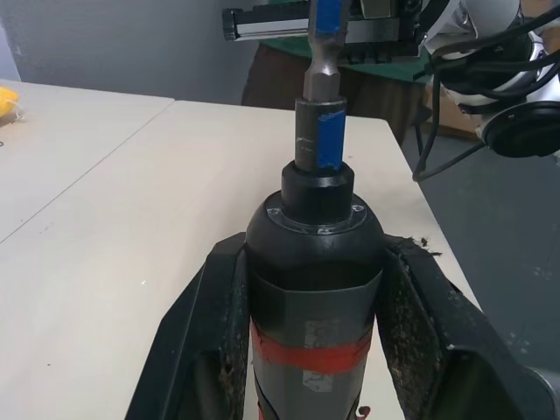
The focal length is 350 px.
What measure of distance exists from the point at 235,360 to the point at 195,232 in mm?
267

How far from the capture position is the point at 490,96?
27.7cm

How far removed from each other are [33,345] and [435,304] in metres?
0.254

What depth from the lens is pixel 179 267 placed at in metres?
0.285

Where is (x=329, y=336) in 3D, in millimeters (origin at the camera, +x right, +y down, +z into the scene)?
(11, 29, 80)

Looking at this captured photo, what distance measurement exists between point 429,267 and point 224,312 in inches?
1.73

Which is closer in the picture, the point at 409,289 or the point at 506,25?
the point at 409,289

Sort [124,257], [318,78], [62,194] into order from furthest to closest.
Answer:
1. [62,194]
2. [124,257]
3. [318,78]

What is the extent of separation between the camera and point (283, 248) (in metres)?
0.074

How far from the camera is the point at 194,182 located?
39.6cm

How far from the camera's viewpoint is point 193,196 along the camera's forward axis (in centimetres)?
37.4

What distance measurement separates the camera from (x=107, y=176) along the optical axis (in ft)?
1.306

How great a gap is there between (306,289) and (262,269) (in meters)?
0.011

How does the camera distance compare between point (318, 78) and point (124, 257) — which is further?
point (124, 257)

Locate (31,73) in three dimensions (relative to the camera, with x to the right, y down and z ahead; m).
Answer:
(-0.554, -0.306, 0.751)

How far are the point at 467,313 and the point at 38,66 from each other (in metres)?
0.954

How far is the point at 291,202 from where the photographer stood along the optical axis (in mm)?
76

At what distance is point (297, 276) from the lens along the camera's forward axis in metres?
0.074

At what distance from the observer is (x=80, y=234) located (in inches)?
12.28

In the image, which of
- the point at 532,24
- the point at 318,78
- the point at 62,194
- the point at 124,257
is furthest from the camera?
the point at 62,194

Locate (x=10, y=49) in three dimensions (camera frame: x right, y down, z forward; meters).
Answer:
(-0.581, -0.349, 0.727)

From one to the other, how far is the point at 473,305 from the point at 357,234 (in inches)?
1.02
